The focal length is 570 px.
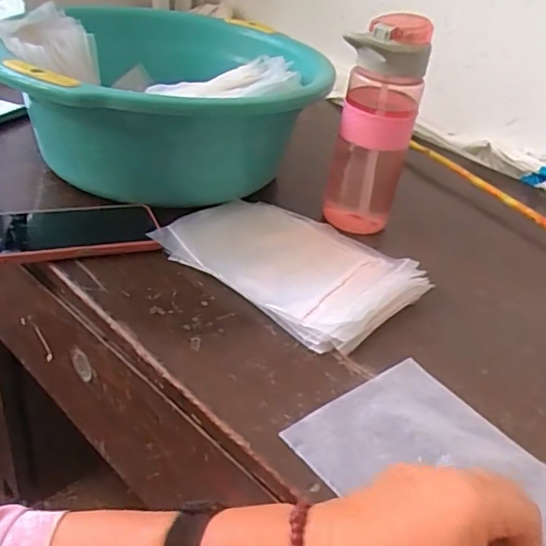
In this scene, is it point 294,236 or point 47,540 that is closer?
point 47,540

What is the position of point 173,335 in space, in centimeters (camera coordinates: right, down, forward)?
(-7.8, 4.9, 44.9)

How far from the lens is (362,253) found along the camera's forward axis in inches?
22.14

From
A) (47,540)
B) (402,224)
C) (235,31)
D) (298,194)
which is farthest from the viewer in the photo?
(298,194)

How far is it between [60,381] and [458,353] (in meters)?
0.37

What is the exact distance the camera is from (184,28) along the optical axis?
74.2cm

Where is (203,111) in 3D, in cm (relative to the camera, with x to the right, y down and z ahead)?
(-6.1, -14.1, 48.8)

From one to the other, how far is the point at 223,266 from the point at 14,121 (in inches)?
13.99

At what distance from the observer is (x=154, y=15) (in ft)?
2.38

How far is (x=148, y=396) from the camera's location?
17.19 inches

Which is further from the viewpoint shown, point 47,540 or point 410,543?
point 47,540

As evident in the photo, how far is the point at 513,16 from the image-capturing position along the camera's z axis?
784 mm

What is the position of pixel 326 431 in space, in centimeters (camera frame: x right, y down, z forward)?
(3.7, 10.9, 39.4)

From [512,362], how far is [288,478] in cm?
23.7

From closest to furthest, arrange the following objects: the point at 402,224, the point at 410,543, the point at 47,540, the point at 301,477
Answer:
the point at 410,543 < the point at 47,540 < the point at 301,477 < the point at 402,224

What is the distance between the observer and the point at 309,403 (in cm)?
41.2

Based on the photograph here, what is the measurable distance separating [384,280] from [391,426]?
153mm

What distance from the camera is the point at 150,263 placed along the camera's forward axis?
0.52 m

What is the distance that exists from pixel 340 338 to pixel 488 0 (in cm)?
61.5

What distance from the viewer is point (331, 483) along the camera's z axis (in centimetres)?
35.8

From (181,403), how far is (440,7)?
75.7 centimetres

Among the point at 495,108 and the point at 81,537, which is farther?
the point at 495,108

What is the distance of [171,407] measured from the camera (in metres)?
0.42
